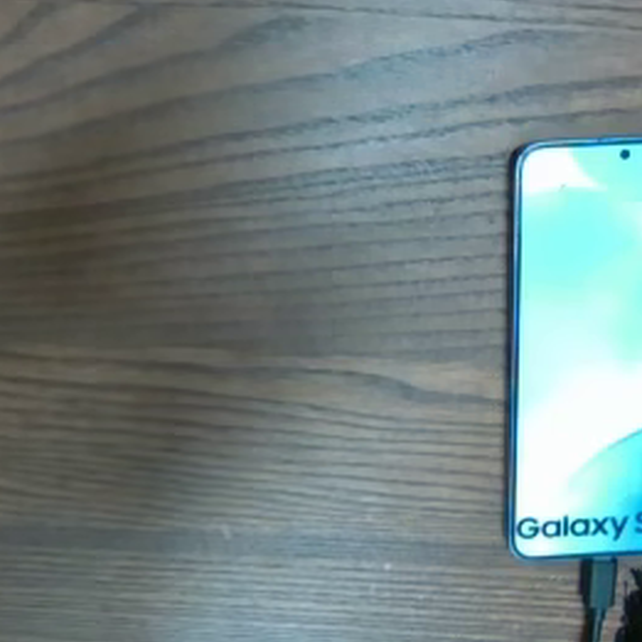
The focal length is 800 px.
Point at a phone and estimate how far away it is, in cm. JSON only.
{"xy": [623, 198], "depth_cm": 27.7}
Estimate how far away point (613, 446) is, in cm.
29.7
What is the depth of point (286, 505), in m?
0.310
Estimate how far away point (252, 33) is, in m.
0.273
